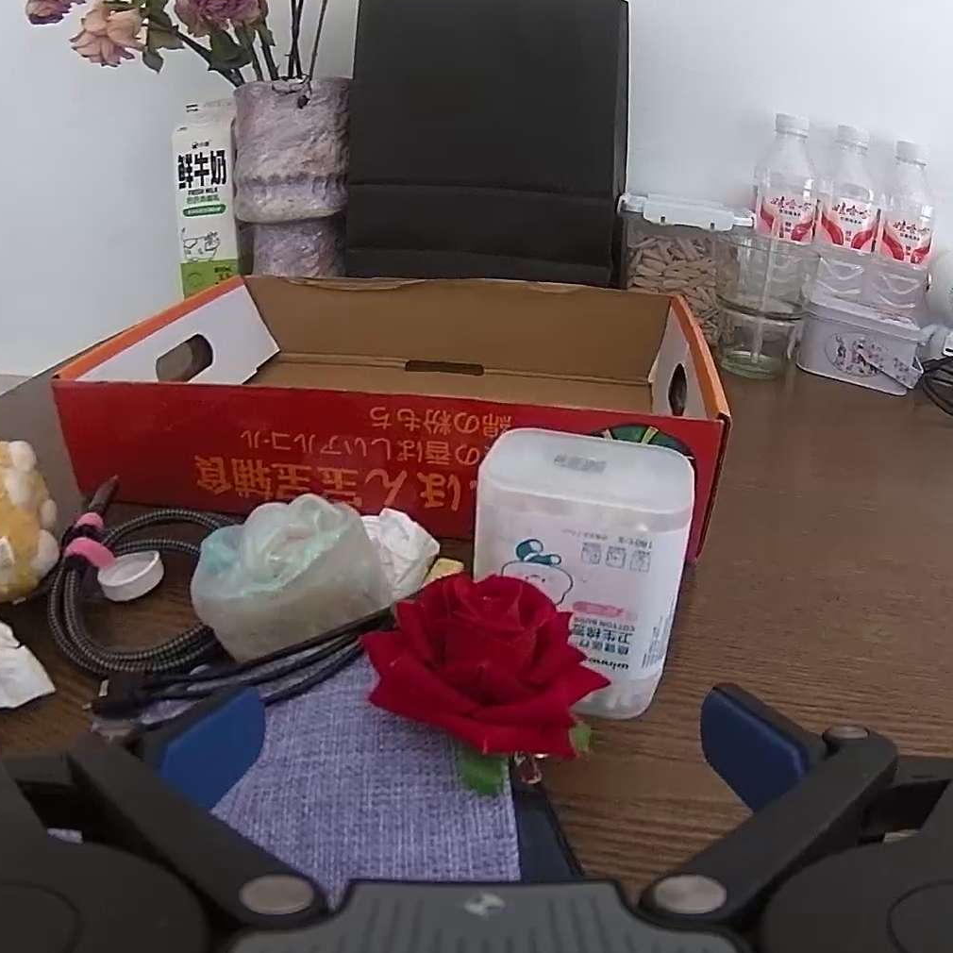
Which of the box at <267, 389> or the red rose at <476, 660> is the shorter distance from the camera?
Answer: red rose
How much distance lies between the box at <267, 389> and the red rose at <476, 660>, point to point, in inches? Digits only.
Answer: 7.0
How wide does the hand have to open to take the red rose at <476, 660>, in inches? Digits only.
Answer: 1.9
